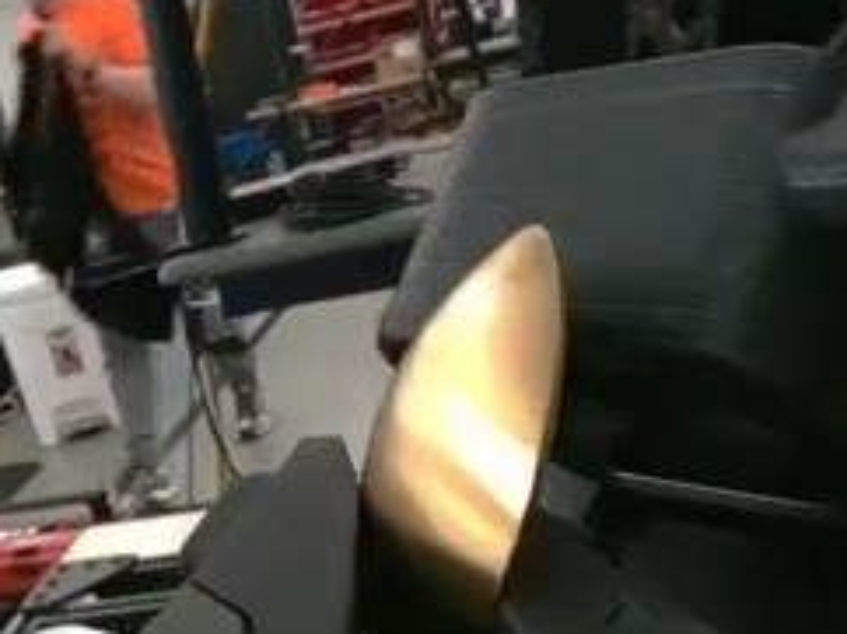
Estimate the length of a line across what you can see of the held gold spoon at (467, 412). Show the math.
Physical size ≈ 1.3 cm
Edge pixels: (389, 390), (551, 436)
Size in the image = √((551 − 389)² + (436 − 390)²) = 168 px
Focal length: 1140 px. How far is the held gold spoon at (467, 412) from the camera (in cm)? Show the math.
Distance from the camera = focal length × physical size ÷ size in the image = 1140 × 1.3 ÷ 168 = 8.8 cm
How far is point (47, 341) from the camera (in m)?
3.730
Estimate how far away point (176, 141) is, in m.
1.089
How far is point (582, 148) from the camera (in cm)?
11.2
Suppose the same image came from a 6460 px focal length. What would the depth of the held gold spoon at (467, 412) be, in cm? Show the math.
Distance from the camera = focal length × physical size ÷ size in the image = 6460 × 1.3 ÷ 168 = 50.0 cm
